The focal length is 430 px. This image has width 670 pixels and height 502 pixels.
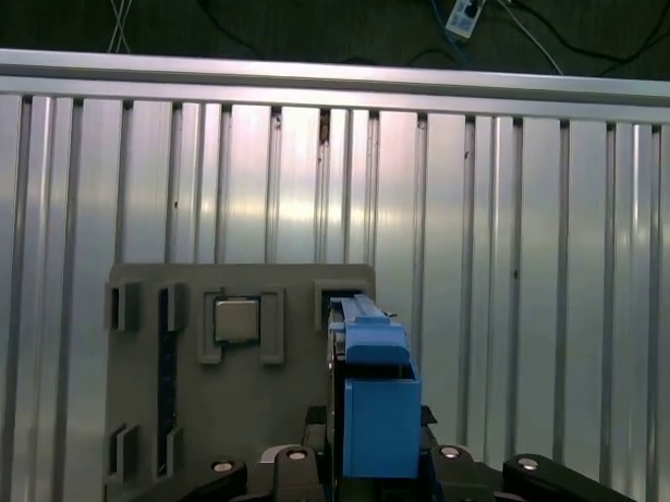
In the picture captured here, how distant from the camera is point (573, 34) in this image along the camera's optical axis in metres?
1.23

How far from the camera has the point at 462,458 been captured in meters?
0.11

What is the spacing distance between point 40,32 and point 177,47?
390 mm

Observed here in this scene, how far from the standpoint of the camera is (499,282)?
0.35 metres

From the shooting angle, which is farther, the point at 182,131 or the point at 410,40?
the point at 410,40

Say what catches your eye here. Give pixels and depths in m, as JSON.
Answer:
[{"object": "processor chip", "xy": [236, 319], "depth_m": 0.325}, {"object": "holder", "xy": [263, 417], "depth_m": 0.331}]

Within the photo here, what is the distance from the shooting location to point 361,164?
1.154ft

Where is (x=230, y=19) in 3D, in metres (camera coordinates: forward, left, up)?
(1.207, 0.291, 0.646)

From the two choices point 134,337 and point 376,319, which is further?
point 134,337

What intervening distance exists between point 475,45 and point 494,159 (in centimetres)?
102.4

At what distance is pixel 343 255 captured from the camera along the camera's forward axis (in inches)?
13.69

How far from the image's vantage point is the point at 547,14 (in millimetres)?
1227

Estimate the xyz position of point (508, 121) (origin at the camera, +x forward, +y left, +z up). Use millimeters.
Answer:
(356, -143, 107)

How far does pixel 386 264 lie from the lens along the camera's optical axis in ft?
1.14

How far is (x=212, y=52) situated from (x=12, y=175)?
996 millimetres

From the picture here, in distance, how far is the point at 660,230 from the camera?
356mm

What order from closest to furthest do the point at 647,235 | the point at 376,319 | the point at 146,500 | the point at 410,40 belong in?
the point at 146,500, the point at 376,319, the point at 647,235, the point at 410,40

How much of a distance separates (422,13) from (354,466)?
1330 millimetres
